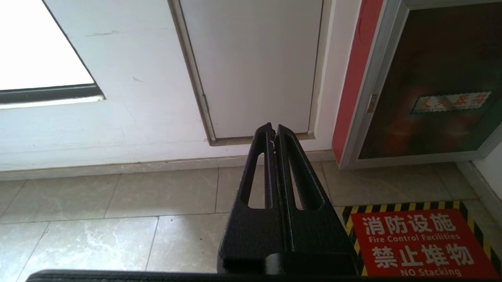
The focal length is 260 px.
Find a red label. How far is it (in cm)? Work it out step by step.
Position in the image: (417, 243)
Opposite edges: (359, 243), (478, 243)
Size in the image = 478 - 359 = 119 px
Physical size ≈ 51.6 cm
Distance = focal length * physical size / size in the image = 260 * 51.6 / 119 = 112.7 cm
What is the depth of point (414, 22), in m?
0.76
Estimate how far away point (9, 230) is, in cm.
137.3
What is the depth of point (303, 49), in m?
1.05
